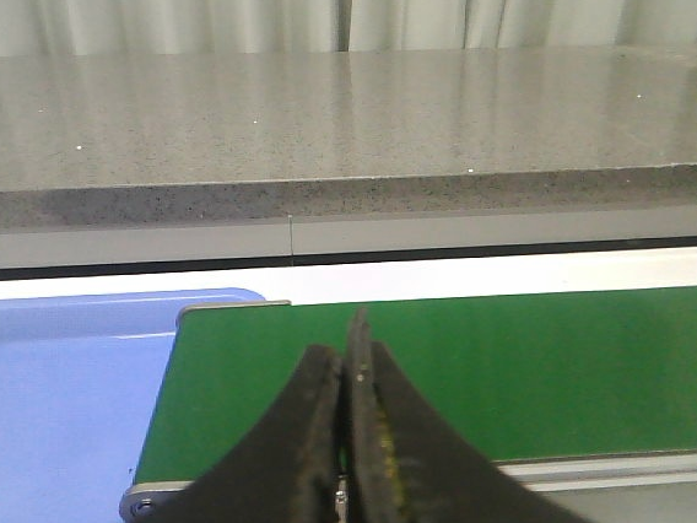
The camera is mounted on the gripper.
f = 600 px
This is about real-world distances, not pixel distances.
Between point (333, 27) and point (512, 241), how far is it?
Approximately 61.7 cm
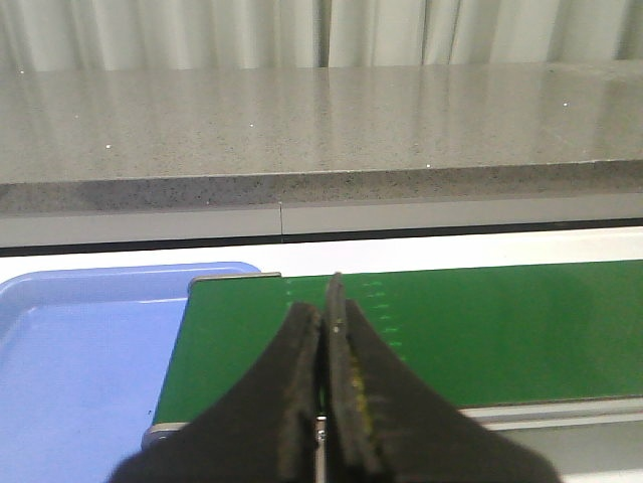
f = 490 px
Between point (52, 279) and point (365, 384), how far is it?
Approximately 50.0 cm
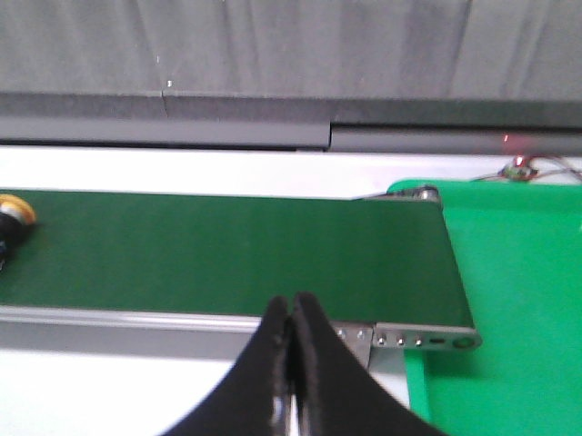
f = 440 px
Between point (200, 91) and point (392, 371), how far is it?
Approximately 41.1 cm
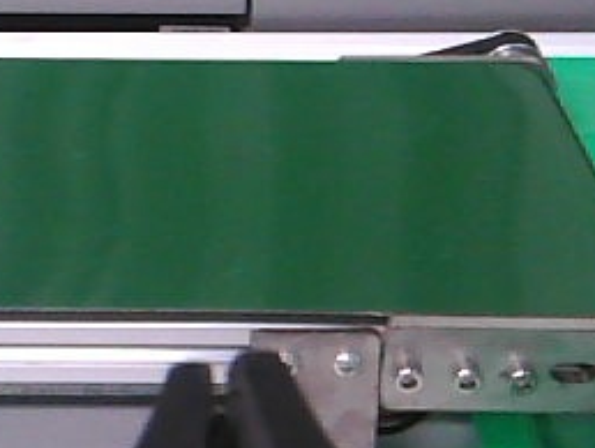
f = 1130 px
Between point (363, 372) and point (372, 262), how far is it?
Approximately 3.2 cm
